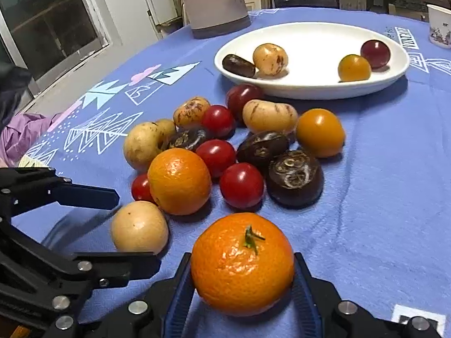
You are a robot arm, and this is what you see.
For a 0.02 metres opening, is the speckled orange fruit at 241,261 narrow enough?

No.

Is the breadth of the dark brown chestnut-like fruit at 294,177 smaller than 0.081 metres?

Yes.

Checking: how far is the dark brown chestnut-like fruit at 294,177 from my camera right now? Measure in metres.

Roughly 0.161 metres.

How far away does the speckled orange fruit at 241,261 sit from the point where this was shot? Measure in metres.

Roughly 0.093 metres.

